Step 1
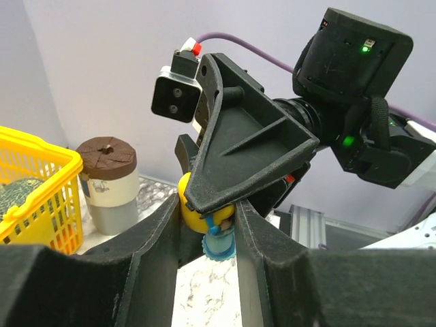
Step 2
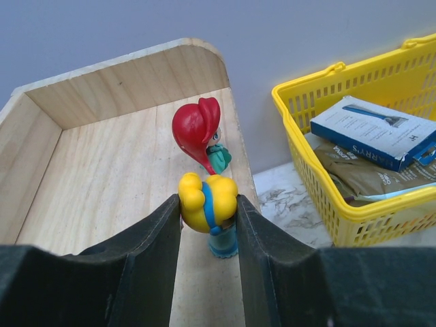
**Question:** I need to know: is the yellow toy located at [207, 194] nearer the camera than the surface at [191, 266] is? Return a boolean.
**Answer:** True

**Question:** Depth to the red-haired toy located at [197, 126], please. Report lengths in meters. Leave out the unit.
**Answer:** 0.168

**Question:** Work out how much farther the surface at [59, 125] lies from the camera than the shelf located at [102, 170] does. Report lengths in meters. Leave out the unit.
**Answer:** 0.046

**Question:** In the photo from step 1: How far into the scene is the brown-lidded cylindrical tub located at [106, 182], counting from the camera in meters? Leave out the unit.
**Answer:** 0.513

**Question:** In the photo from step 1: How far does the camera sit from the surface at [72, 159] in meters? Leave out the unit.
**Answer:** 0.470

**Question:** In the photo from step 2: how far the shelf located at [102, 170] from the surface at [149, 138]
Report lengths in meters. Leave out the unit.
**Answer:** 0.049

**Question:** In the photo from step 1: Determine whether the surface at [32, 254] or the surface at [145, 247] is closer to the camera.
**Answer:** surface at [32, 254]

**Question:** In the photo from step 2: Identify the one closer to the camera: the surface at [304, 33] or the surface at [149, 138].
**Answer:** surface at [149, 138]

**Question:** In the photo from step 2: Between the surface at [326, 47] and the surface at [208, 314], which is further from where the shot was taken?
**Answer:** surface at [326, 47]

